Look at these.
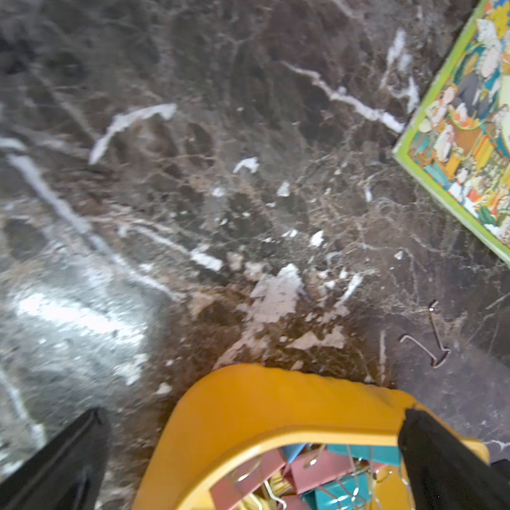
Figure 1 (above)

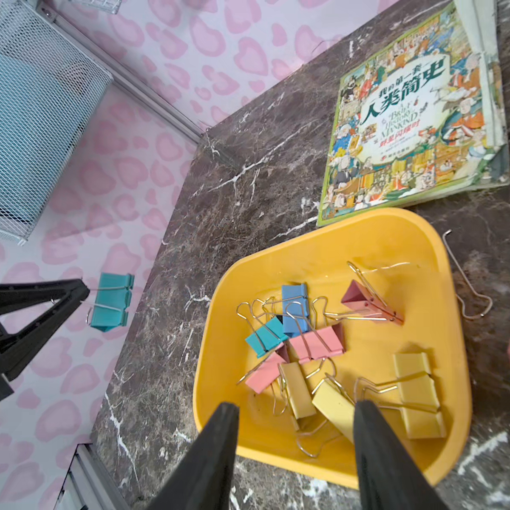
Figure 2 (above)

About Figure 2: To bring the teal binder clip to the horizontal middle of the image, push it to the right.
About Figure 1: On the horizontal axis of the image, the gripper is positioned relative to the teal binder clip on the left.
